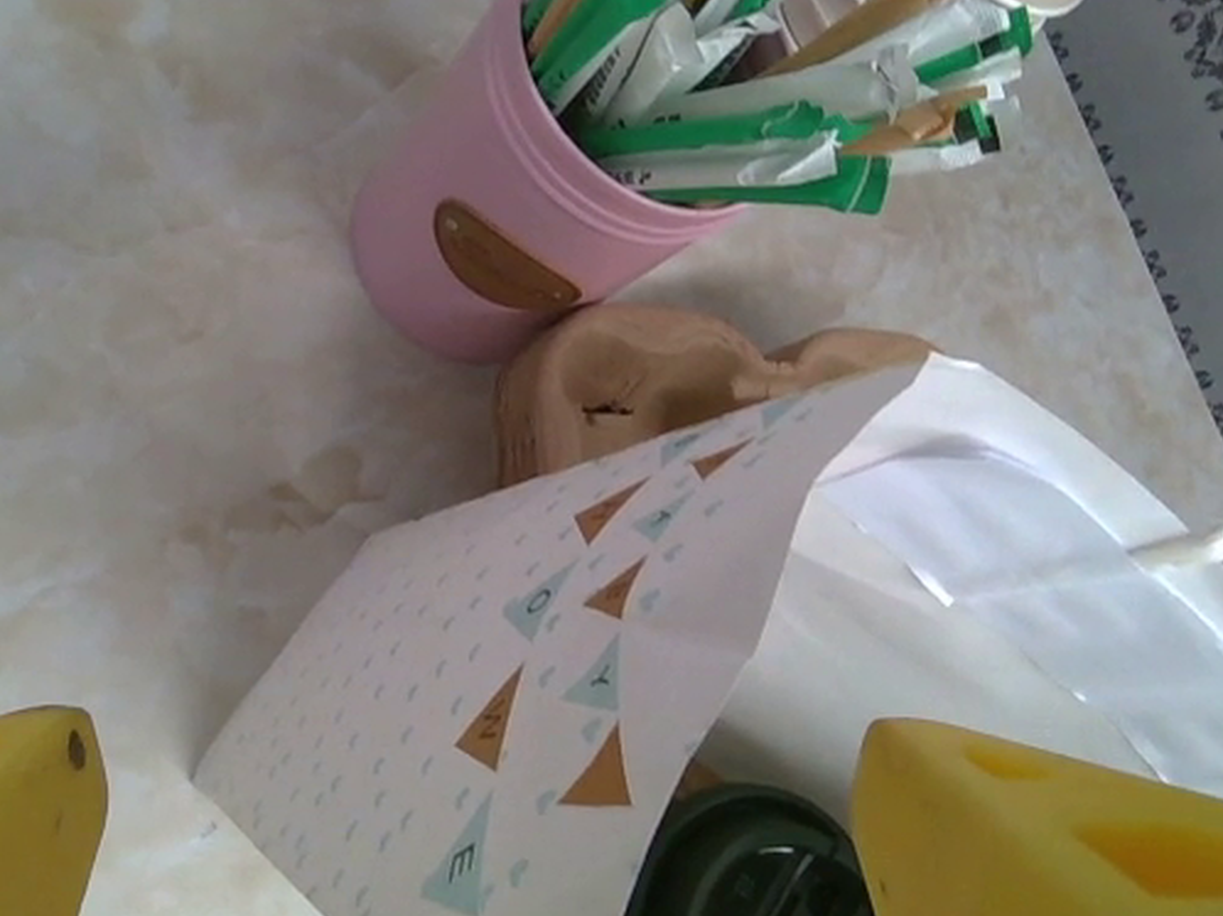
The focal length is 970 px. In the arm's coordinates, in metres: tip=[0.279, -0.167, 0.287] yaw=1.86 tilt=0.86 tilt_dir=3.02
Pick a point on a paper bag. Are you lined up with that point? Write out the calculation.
Paper bag: at (458, 755)
Where the gripper would land if lowered vertically: (141, 725)
Gap right in the picture: about 0.024 m
Gap up in the picture: about -0.002 m
Picture right, in the arm's axes = (cos(yaw), sin(yaw)) = (cos(1.86), sin(1.86)) = (-0.285, 0.958)
Picture up, in the arm's axes = (-sin(yaw), cos(yaw)) = (-0.958, -0.285)
Move = gap right * picture right + gap up * picture up = 0.024 * (-0.285, 0.958) + (-0.002) * (-0.958, -0.285) = (-0.005, 0.024) m
Goal = tip + move = (0.279, -0.167) + (-0.005, 0.024) = (0.274, -0.143) m
Length of the move = sqrt((-0.005)^2 + 0.024^2) = 0.025 m
Lined up (within 0.02 m)? 0.025 >= 0.02, so no
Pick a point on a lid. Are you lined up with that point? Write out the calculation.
Lid: at (747, 902)
Where the gripper would land if lowered vertically: (141, 725)
Gap right in the picture: about 0.151 m
Gap up in the picture: about -0.045 m
Picture right, in the arm's axes = (cos(yaw), sin(yaw)) = (cos(1.86), sin(1.86)) = (-0.285, 0.958)
Picture up, in the arm's axes = (-sin(yaw), cos(yaw)) = (-0.958, -0.285)
Move = gap right * picture right + gap up * picture up = 0.151 * (-0.285, 0.958) + (-0.045) * (-0.958, -0.285) = (0.000, 0.157) m
Goal = tip + move = (0.279, -0.167) + (0.000, 0.157) = (0.279, -0.010) m
Length of the move = sqrt(0.000^2 + 0.157^2) = 0.157 m
Lined up (within 0.02 m)? 0.157 >= 0.02, so no
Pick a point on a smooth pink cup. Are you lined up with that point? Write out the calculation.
Smooth pink cup: at (492, 229)
Where the gripper would land if lowered vertically: (141, 725)
Gap right in the picture: about 0.081 m
Gap up in the picture: about 0.156 m
Picture right, in the arm's axes = (cos(yaw), sin(yaw)) = (cos(1.86), sin(1.86)) = (-0.285, 0.958)
Picture up, in the arm's axes = (-sin(yaw), cos(yaw)) = (-0.958, -0.285)
Move = gap right * picture right + gap up * picture up = 0.081 * (-0.285, 0.958) + 0.156 * (-0.958, -0.285) = (-0.173, 0.033) m
Goal = tip + move = (0.279, -0.167) + (-0.173, 0.033) = (0.106, -0.134) m
Length of the move = sqrt((-0.173)^2 + 0.033^2) = 0.176 m
Lined up (within 0.02 m)? 0.176 >= 0.02, so no
